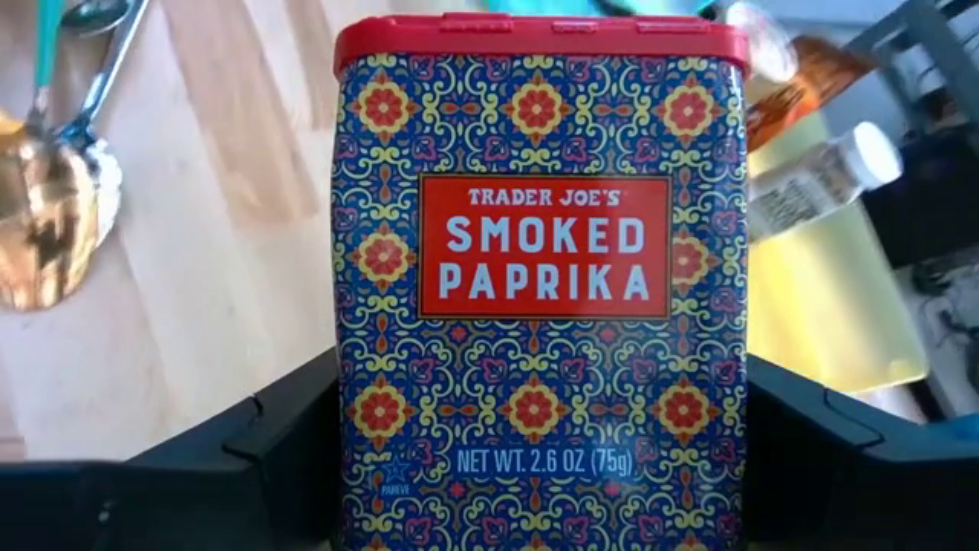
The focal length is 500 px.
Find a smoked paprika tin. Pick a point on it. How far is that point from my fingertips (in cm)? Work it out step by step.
Where the fingertips would meet: pixel (538, 358), depth ≈ 10.9 cm
Smoked paprika tin: pixel (542, 239), depth ≈ 7.4 cm
Ahead = object depth - fingertip depth = 7.4 - 10.9 = -3.5 cm
Right of the fingertips ≈ -0.3 cm
Down from the fingertips ≈ -2.3 cm
Straight-line distance = √(ahead² + right² + down²) = √((-3.5)² + (-0.3)² + (-2.3)²) = 4.2 cm
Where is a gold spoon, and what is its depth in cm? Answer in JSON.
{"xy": [49, 205], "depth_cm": 19.6}
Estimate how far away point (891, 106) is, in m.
2.836
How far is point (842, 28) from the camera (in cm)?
301.3
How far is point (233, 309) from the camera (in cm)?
22.4
